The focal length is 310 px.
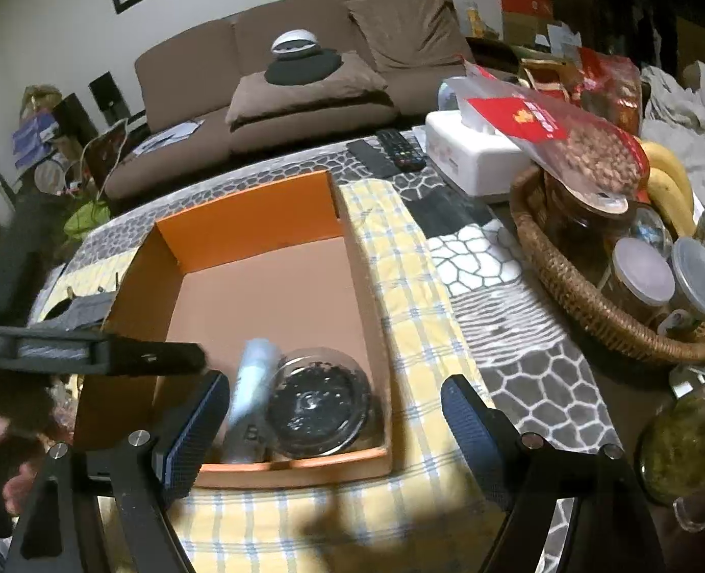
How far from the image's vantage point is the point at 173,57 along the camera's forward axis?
112.1 cm

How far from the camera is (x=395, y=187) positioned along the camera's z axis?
0.47 meters

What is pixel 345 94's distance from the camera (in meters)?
0.90

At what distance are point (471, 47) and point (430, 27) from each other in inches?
10.05

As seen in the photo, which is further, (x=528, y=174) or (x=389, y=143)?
(x=389, y=143)

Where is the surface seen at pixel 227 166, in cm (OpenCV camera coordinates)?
(-45.9, -44.6, 103.7)

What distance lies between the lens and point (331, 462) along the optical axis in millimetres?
138

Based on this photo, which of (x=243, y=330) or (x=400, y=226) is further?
(x=400, y=226)

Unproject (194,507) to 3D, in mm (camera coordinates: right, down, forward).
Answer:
(-132, 190, 194)

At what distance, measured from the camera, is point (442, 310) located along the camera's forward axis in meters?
0.30

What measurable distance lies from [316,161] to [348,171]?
92 millimetres

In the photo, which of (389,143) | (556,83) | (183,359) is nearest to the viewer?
(183,359)

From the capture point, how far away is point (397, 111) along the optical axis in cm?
99.0

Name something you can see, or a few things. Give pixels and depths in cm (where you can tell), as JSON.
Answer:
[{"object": "glass mug", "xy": [689, 440]}, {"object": "bench", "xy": [521, 368], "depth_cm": 24.6}, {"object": "cardboard box", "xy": [260, 302], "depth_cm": 34.4}, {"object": "wicker basket", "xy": [593, 318], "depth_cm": 21.0}]

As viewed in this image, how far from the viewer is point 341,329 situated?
304mm

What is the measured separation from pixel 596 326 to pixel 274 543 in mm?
318

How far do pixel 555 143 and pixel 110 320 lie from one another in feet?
1.45

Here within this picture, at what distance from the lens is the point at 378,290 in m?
0.33
